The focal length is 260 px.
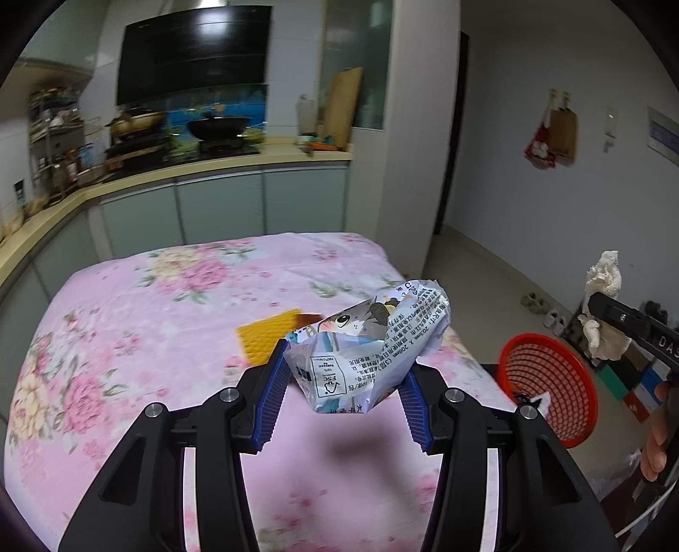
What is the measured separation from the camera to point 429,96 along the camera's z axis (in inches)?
29.85

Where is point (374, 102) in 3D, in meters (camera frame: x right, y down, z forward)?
(0.136, -0.689, 0.831)

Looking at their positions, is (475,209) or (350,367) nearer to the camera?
(350,367)

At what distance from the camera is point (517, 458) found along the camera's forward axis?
0.046 meters

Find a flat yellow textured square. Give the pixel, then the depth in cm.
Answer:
(267, 335), 26.3 cm

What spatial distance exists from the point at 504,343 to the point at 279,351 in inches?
58.90

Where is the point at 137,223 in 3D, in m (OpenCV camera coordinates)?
(-0.819, -0.240, 0.812)

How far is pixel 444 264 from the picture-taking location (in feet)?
6.198

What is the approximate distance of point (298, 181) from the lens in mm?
1042

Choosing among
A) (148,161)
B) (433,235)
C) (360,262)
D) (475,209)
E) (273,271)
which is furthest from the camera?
(433,235)

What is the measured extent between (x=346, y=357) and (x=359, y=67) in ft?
3.971

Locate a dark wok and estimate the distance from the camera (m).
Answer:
(218, 127), 0.900 m

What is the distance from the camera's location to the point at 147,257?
1.276 feet

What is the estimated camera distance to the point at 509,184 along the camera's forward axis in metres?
1.639

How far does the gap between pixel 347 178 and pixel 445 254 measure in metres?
1.267

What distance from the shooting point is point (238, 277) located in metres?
0.377

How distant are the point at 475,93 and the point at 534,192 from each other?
39.51 inches

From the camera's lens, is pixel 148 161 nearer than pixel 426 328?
No

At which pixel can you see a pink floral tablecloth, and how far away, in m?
(148,319), 0.283 m

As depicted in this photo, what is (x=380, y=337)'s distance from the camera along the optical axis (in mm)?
91
